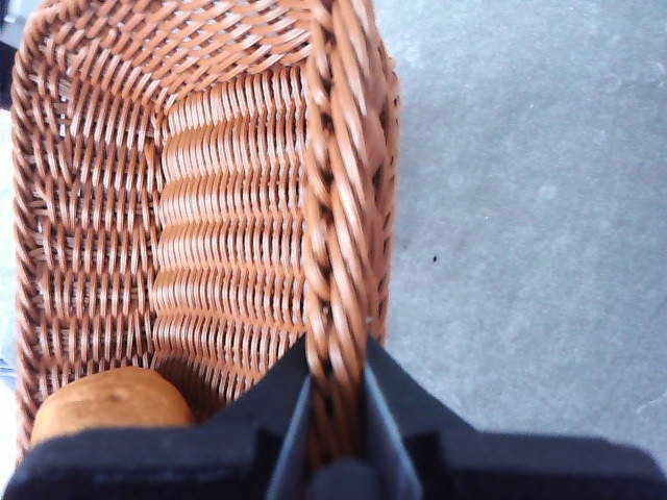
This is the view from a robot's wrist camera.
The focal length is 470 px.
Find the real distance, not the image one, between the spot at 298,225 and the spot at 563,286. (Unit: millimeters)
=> 192 mm.
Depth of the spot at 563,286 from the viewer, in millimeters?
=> 289 mm.
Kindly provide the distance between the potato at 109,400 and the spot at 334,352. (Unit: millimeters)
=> 125 mm.
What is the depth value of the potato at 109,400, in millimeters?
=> 181 mm.
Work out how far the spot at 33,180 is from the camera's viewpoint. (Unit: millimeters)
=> 212 mm.
